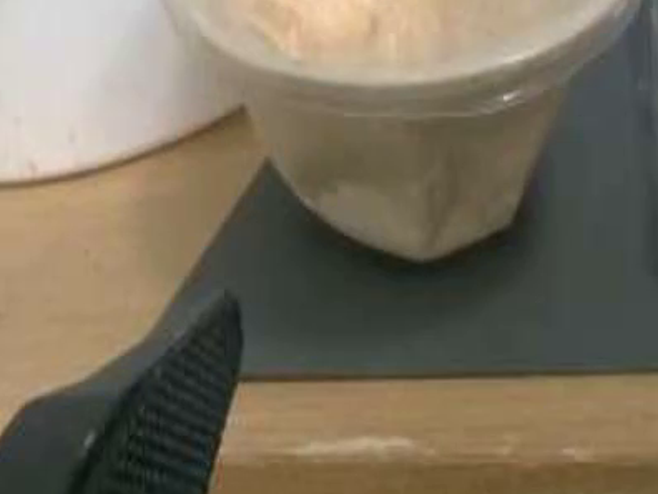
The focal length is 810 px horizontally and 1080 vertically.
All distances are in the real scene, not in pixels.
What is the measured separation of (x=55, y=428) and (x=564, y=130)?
0.860 feet

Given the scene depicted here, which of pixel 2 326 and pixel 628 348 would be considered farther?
pixel 2 326

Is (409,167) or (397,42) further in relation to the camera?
(397,42)

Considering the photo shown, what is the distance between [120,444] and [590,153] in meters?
0.24

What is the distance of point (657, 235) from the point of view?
0.25 meters

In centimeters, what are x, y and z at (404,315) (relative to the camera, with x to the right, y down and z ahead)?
(2.5, 1.6, 25.6)

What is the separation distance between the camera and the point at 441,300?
10.12 inches

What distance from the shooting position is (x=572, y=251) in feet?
0.84

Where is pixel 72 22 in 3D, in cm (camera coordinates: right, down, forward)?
(-10.2, -7.0, 36.1)

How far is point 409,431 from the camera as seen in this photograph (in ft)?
0.72

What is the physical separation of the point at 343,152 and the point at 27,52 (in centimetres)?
18.4

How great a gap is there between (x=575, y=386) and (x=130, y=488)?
0.15 m

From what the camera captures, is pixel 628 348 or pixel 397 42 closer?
pixel 628 348

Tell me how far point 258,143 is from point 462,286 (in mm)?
153

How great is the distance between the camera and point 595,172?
29.0cm

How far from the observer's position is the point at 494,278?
0.844ft

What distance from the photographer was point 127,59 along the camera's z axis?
376 mm

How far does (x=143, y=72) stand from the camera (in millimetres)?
380

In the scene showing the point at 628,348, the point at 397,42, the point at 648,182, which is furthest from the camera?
the point at 397,42

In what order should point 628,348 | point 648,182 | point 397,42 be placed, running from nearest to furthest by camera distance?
point 628,348 < point 648,182 < point 397,42

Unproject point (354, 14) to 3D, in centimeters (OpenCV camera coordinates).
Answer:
(1.2, -7.4, 34.8)

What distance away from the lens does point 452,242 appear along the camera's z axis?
26.2 centimetres

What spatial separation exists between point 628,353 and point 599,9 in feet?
0.24
